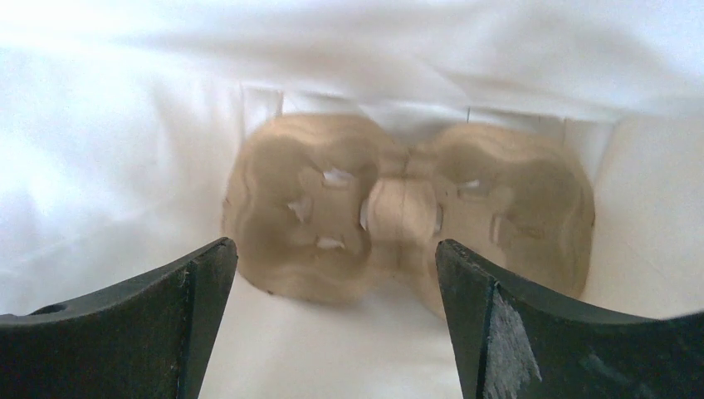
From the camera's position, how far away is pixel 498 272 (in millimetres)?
104

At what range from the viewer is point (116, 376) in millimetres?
74

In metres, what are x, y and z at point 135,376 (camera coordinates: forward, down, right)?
(0.080, 0.039, -0.049)

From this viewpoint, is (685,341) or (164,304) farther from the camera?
(164,304)

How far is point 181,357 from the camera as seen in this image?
103 mm

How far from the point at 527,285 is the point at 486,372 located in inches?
1.03

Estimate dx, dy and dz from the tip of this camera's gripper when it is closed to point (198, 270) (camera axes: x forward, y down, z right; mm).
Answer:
(-35, 4, -41)

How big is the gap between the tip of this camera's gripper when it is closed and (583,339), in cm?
10.2

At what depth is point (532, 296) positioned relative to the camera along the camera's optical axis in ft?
0.281

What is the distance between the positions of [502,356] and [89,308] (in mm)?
94

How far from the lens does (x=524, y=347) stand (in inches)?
3.01

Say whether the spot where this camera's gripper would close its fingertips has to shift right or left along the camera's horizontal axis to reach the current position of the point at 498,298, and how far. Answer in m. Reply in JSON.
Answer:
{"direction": "right", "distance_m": 0.044}

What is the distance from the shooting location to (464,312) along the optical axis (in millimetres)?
114

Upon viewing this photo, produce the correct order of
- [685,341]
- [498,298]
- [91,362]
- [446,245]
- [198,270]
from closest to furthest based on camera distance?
1. [685,341]
2. [91,362]
3. [498,298]
4. [198,270]
5. [446,245]

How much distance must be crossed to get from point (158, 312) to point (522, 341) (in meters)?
0.086

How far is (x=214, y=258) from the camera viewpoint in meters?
0.128

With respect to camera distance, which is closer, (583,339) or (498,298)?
(583,339)

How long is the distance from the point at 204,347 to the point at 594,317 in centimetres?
11.1

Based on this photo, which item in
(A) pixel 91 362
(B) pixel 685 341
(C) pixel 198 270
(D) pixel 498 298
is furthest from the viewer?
(C) pixel 198 270

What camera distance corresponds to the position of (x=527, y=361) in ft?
0.247

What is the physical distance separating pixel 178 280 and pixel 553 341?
93 mm

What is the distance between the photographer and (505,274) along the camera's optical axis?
103mm

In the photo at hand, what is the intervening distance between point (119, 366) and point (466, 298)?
3.65 inches

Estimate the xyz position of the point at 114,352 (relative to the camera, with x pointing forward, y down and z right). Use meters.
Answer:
(0.073, 0.030, -0.049)

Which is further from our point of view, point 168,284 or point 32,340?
point 168,284

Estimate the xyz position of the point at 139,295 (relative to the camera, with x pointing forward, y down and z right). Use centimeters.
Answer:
(8.4, 2.2, -5.0)
